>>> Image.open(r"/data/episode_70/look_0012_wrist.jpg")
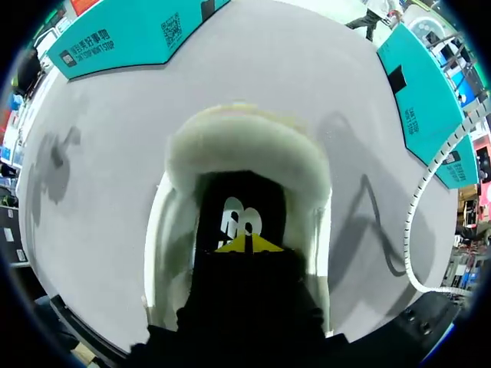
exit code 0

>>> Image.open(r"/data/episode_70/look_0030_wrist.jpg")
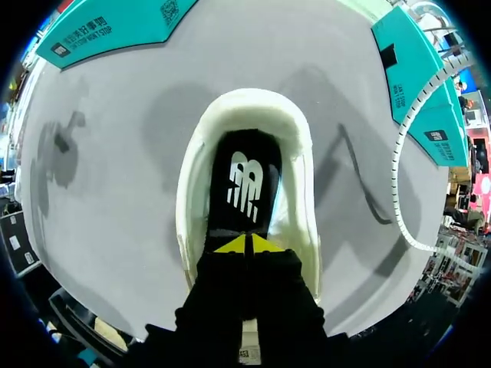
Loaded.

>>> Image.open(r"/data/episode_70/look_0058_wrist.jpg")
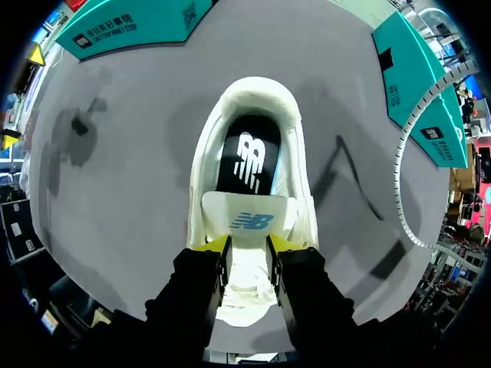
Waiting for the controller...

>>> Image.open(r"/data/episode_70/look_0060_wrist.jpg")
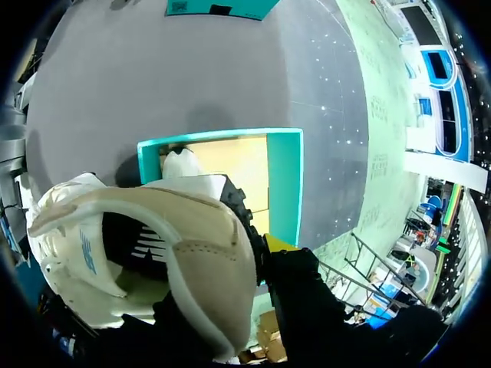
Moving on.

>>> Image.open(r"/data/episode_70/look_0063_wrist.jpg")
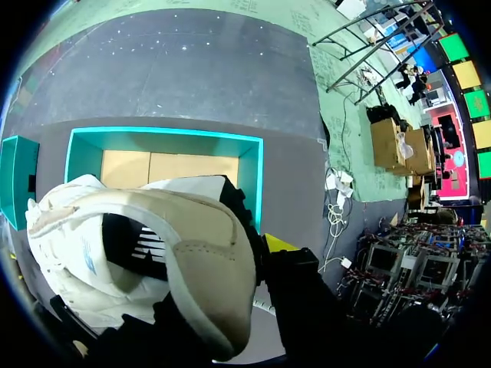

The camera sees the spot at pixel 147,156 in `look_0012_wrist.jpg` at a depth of 0.14m.
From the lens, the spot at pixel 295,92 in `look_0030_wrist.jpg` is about 0.18m away.
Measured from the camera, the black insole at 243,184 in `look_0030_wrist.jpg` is 0.12m away.
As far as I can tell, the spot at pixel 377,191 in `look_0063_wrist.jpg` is 1.76m from the camera.
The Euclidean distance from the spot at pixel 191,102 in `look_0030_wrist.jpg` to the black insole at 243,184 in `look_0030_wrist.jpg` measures 0.12m.
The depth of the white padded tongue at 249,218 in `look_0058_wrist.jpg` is 0.12m.
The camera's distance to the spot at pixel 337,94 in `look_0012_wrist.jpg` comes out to 0.18m.
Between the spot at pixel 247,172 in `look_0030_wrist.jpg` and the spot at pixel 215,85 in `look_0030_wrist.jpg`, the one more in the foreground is the spot at pixel 247,172 in `look_0030_wrist.jpg`.
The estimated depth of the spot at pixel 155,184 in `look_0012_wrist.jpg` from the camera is 0.14m.
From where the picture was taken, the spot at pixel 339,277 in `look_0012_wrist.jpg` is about 0.14m away.
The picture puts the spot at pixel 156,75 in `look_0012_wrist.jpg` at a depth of 0.16m.
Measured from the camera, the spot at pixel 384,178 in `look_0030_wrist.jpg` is 0.20m away.
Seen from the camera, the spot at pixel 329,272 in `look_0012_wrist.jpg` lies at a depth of 0.14m.
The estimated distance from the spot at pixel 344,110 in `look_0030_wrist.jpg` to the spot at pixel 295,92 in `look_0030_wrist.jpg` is 0.08m.
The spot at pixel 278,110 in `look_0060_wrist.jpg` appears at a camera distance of 0.43m.
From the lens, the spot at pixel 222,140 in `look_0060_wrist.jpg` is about 0.39m away.
